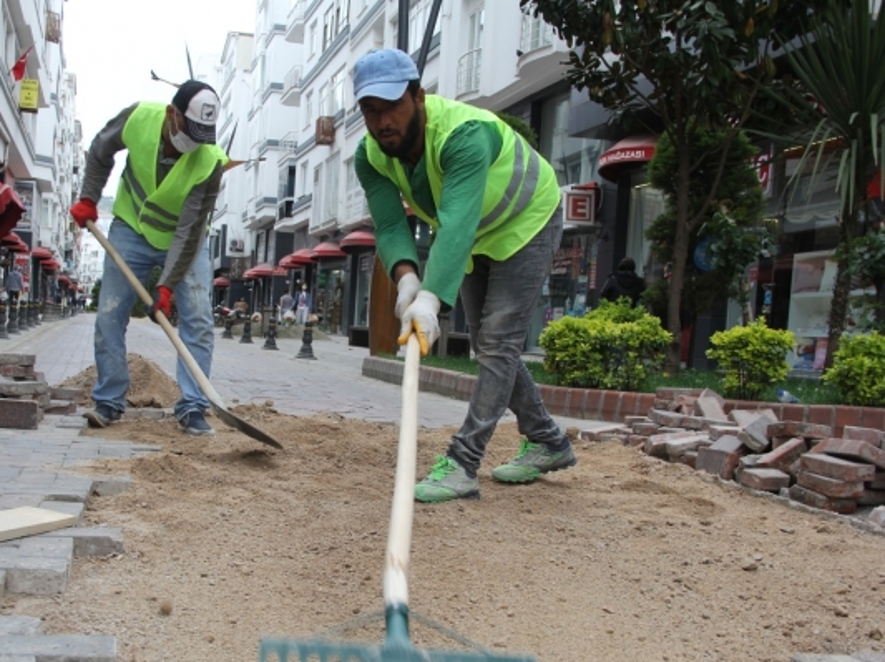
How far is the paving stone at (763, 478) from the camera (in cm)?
395.5
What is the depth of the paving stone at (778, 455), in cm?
409.4
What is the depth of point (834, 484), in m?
3.678
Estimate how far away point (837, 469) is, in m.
3.715
